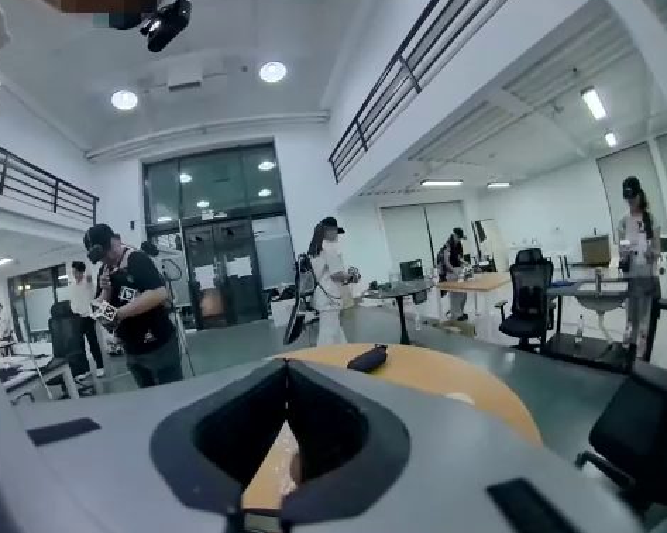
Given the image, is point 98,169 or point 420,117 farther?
point 98,169

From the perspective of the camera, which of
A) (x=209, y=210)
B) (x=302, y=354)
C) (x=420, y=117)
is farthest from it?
(x=209, y=210)

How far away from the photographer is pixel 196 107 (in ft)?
11.099

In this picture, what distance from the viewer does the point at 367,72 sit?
2.940 metres

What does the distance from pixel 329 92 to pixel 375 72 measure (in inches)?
67.42

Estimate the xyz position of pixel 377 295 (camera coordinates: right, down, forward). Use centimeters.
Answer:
(43.7, 28.6, 214.0)

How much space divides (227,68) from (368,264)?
5258 millimetres

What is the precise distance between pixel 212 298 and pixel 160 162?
3.754 metres

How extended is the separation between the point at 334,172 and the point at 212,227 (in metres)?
3.245

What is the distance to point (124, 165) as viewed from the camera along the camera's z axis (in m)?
3.297

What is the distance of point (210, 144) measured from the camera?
4094mm

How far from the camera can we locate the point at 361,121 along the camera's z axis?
3.497 metres

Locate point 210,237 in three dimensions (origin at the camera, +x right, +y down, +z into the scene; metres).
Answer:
(-2.809, -0.664, 4.344)

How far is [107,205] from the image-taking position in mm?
3156

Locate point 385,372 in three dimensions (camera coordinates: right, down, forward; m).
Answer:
(0.178, 0.344, 0.668)

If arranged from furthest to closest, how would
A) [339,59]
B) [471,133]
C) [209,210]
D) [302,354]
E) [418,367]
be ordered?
[209,210] > [339,59] > [471,133] > [302,354] > [418,367]

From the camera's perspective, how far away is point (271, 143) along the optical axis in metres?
4.797

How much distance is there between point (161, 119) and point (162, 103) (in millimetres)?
460

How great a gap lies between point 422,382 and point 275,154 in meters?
5.470

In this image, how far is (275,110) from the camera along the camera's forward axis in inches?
169.97

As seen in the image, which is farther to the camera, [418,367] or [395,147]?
[395,147]

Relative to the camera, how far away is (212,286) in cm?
433.5

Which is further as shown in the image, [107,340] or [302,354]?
[107,340]
